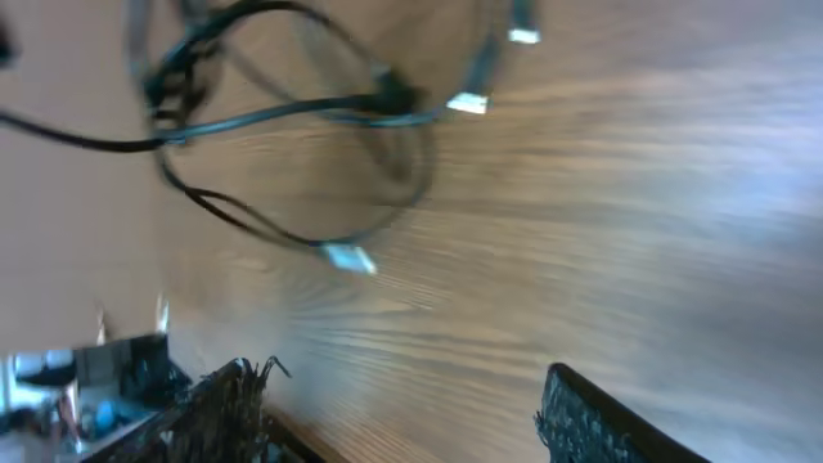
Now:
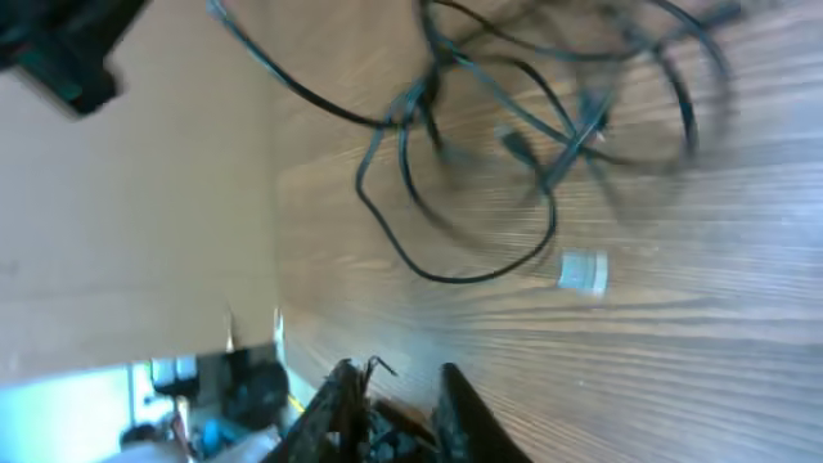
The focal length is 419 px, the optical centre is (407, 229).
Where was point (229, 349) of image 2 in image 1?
[100, 342]
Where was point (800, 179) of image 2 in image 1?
[607, 236]
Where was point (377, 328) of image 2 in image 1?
[255, 331]
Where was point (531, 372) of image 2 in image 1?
[389, 390]
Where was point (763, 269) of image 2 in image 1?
[575, 316]
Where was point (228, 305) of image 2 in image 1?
[100, 296]
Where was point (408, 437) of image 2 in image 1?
[276, 448]
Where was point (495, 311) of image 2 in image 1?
[359, 327]
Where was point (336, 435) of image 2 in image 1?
on the gripper
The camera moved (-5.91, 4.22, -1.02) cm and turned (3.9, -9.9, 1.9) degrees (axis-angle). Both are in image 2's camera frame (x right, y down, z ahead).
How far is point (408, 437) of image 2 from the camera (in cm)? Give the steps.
Match in image 1: (276, 448)
Lens distortion: small
Corrected for the turn = (276, 448) rotated by (-3.9, 9.9, -1.9) degrees = (356, 480)
Shift in x = 356 - 408 = -52 px
Pixels from centre = 356 - 407 = -51 px
Depth = (focal length × move right - pixels from centre × move ahead) / shift = (419 × (-5.91) - (-51) × (-1.02)) / (-52) = (-2476.29 - 52.02) / (-52) = -2528.31 / (-52) = 48.6 cm
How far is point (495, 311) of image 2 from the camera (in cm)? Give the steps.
Match in image 1: (359, 327)
Lens distortion: small
Corrected for the turn = (359, 327) rotated by (-3.9, 9.9, -1.9) degrees = (435, 358)
Shift in x = 435 - 495 = -60 px
Pixels from centre = 435 - 407 = 28 px
Depth = (focal length × move right - pixels from centre × move ahead) / shift = (419 × (-5.91) - 28 × (-1.02)) / (-60) = (-2476.29 - (-28.56)) / (-60) = -2447.73 / (-60) = 40.8 cm
